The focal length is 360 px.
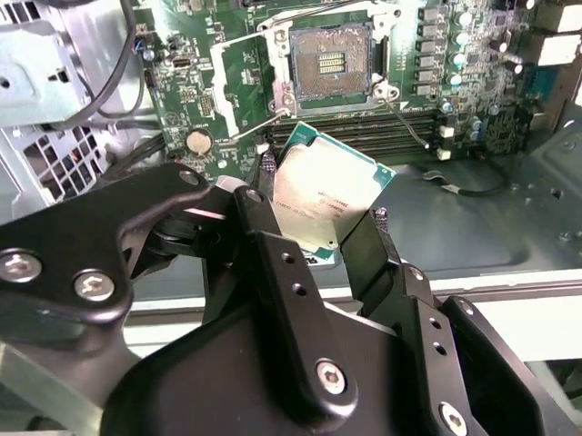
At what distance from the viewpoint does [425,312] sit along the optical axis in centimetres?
9.8

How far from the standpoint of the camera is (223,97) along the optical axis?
0.229m

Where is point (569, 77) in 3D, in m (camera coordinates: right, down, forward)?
(0.195, -0.096, 0.248)

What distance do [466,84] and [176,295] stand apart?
0.259m

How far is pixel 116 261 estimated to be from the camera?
0.228ft

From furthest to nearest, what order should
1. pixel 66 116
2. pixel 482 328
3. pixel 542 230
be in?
pixel 542 230 → pixel 66 116 → pixel 482 328

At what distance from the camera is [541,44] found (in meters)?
0.237

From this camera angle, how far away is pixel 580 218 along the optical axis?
213 mm

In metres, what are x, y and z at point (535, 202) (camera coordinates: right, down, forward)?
(0.173, -0.009, 0.251)

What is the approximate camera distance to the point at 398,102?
0.285 m

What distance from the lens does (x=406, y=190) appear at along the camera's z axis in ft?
0.960

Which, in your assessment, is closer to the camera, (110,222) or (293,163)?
(110,222)

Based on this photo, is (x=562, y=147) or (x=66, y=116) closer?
(x=66, y=116)

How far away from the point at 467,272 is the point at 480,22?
0.178 meters

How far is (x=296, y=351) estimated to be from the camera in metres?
0.065

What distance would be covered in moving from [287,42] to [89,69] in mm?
161

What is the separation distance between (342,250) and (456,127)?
197 millimetres
